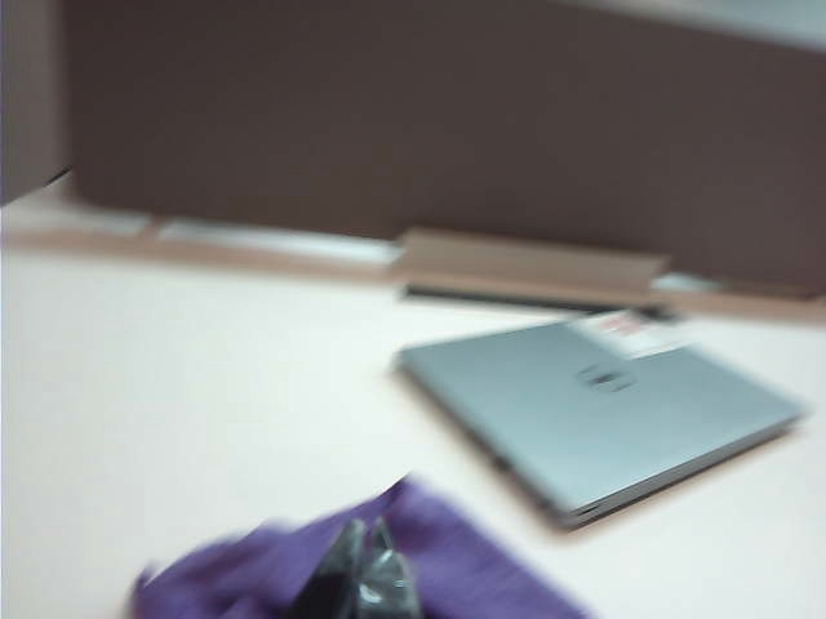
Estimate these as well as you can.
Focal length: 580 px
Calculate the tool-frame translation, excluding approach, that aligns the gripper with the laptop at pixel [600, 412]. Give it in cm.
right: 15.3 cm; down: 23.0 cm
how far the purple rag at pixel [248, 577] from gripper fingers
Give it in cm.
approximately 23.6 cm
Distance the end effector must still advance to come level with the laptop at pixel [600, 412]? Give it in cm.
approximately 32.3 cm
